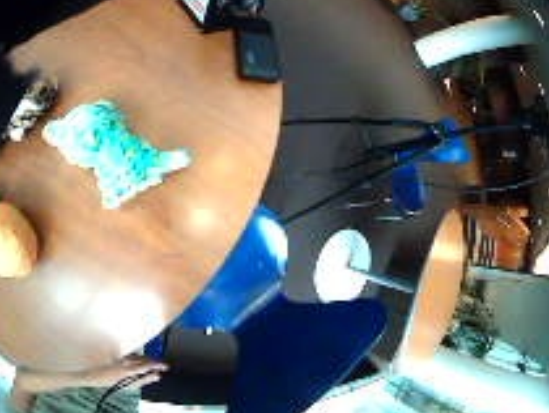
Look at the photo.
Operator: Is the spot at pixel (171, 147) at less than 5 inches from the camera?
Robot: no
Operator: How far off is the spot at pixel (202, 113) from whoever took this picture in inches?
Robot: 10.0 inches
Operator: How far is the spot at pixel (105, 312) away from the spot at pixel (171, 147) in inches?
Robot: 9.4 inches
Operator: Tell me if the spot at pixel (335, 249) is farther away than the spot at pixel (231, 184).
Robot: yes
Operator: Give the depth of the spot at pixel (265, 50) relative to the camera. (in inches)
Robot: 10.5 inches
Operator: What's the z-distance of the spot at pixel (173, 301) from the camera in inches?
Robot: 8.8 inches
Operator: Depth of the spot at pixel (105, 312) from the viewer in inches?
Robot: 7.3 inches
